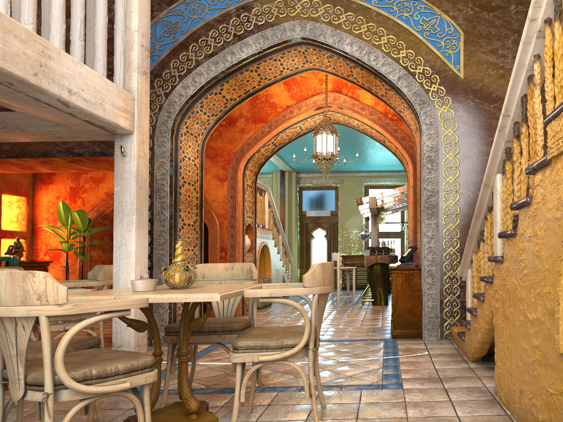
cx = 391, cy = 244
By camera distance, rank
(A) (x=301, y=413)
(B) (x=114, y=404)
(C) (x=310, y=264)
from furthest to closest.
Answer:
(C) (x=310, y=264)
(B) (x=114, y=404)
(A) (x=301, y=413)

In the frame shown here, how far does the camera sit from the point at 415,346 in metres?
6.17

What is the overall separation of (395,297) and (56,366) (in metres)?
4.90

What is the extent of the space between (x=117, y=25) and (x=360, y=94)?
19.3 ft

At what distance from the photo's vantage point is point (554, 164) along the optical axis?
8.53ft

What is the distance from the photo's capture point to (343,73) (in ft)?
25.0

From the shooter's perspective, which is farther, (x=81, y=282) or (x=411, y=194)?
(x=411, y=194)

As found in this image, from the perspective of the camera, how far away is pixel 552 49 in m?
3.17

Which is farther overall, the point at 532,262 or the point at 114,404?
the point at 114,404

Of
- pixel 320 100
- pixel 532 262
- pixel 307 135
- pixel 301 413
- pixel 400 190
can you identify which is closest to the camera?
pixel 532 262

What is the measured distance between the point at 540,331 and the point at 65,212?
9.98 metres

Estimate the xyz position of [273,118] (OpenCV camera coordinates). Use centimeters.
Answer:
(-262, -269, 998)

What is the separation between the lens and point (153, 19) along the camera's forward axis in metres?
6.77

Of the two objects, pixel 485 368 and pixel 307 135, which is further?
pixel 307 135

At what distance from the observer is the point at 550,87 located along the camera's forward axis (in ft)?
9.49

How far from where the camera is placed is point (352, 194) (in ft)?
58.3

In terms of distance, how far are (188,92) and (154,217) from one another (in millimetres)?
1841

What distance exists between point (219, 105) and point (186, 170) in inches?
46.6

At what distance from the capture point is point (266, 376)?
478 centimetres

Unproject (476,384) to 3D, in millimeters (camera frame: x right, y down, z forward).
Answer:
(782, 1296, 4338)

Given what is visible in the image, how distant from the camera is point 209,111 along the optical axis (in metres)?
7.39

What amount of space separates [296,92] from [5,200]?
21.0 feet

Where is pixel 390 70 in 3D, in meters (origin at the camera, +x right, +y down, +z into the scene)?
(-0.10, -2.50, 6.72)
